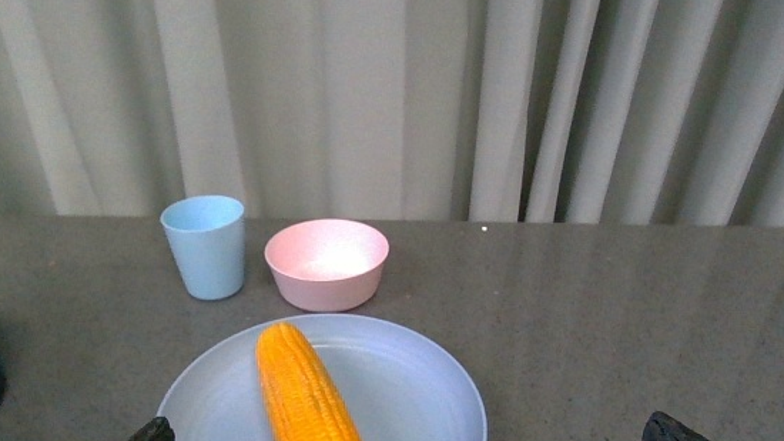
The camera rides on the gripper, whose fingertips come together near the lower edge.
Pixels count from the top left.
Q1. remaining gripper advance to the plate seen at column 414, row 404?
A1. ~26 cm

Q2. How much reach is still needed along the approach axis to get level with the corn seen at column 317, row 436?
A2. ~18 cm

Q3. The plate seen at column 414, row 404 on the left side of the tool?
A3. no

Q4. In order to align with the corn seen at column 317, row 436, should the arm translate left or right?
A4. left

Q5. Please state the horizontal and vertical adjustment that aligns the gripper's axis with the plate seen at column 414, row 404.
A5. right by 3 cm; down by 21 cm

